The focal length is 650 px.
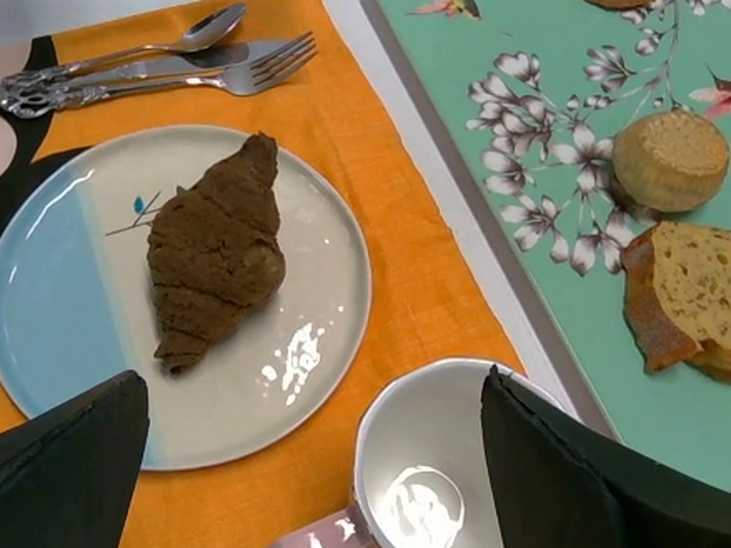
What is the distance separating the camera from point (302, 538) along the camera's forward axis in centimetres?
21.9

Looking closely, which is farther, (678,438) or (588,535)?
(678,438)

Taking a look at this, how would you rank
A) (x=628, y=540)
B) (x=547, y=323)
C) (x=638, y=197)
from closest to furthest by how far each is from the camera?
(x=628, y=540), (x=547, y=323), (x=638, y=197)

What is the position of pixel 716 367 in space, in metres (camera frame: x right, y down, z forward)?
(0.190, 0.051, 0.354)

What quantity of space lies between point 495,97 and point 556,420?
0.370 meters

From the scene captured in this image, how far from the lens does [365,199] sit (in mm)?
393

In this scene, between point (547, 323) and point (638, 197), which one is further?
point (638, 197)

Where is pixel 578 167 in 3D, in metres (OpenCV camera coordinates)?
(0.136, -0.067, 0.425)

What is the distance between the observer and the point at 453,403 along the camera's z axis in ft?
0.864

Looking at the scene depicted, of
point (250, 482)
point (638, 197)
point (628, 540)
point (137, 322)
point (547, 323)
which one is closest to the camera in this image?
point (628, 540)

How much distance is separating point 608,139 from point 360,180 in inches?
6.68

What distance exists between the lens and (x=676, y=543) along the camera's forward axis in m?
0.064

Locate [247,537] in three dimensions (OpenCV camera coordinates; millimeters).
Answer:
(-56, 125, 300)

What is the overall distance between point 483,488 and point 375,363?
3.36 inches

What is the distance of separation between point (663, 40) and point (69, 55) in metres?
0.415

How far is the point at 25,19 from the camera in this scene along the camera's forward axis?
1.487ft

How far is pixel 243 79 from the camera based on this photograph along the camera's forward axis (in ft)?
1.433

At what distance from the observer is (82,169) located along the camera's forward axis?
383 millimetres

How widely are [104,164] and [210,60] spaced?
107 mm

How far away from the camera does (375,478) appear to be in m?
0.301

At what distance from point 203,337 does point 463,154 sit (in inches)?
8.10

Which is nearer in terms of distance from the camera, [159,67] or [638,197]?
[638,197]

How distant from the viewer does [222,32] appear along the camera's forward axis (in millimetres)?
440
